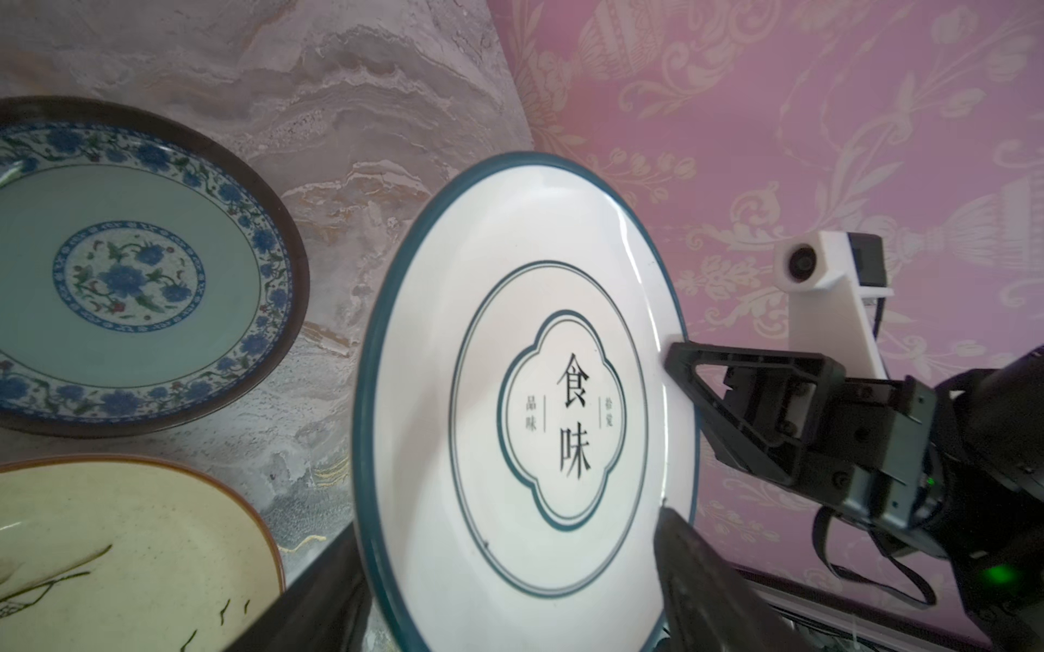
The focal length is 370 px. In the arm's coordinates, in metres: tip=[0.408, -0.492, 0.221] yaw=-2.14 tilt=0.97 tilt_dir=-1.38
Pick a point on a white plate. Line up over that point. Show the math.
White plate: pixel (523, 433)
Going straight down, the gripper lands at: (478, 517)
Gap right in the image ≈ 0.022 m
Gap up in the image ≈ 0.019 m
Image right, in the arm's axes = (cos(yaw), sin(yaw)) = (cos(-2.14), sin(-2.14)) = (-0.539, -0.842)
Image up, in the arm's axes = (-sin(yaw), cos(yaw)) = (0.842, -0.539)
Move = gap right * image right + gap up * image up = 0.022 * (-0.539, -0.842) + 0.019 * (0.842, -0.539) = (0.004, -0.029) m
New position = tip + move = (0.408, -0.492) + (0.004, -0.029) = (0.412, -0.521) m
Length of the move = sqrt(0.004^2 + (-0.029)^2) = 0.029 m
Lined up before moving (within 0.02 m)? 0.029 >= 0.02, so no
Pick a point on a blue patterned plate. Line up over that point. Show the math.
Blue patterned plate: pixel (154, 265)
Going straight down, the gripper lands at: (478, 517)
Gap right in the image ≈ -0.066 m
Gap up in the image ≈ 0.093 m
Image right, in the arm's axes = (cos(yaw), sin(yaw)) = (cos(-2.14), sin(-2.14)) = (-0.539, -0.842)
Image up, in the arm's axes = (-sin(yaw), cos(yaw)) = (0.842, -0.539)
Move = gap right * image right + gap up * image up = -0.066 * (-0.539, -0.842) + 0.093 * (0.842, -0.539) = (0.114, 0.005) m
New position = tip + move = (0.408, -0.492) + (0.114, 0.005) = (0.522, -0.487) m
Length of the move = sqrt(0.114^2 + 0.005^2) = 0.114 m
Lined up before moving (within 0.02 m)? 0.114 >= 0.02, so no
